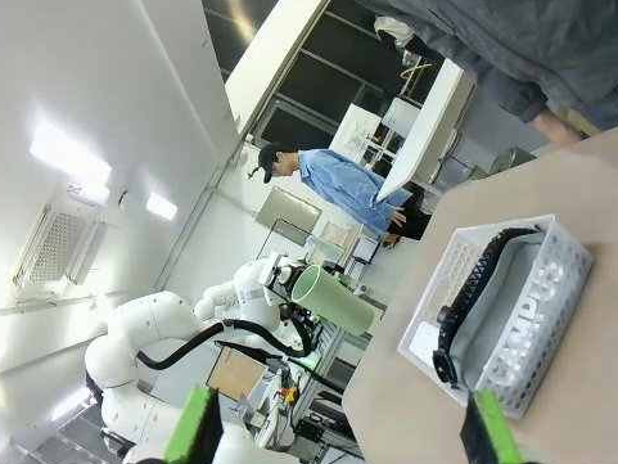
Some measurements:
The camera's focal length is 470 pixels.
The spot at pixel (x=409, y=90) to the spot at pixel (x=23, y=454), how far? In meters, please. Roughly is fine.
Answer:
Straight line: 5.47 meters.
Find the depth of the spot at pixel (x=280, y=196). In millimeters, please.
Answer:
Approximately 5174 millimeters.
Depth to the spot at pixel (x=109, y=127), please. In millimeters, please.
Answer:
Roughly 2722 millimeters.
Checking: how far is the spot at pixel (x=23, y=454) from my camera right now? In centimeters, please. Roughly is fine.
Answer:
309 centimeters, roughly.
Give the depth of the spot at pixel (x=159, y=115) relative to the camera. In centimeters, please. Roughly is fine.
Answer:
Roughly 331 centimeters from the viewpoint.
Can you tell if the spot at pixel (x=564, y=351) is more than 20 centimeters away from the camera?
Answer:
yes
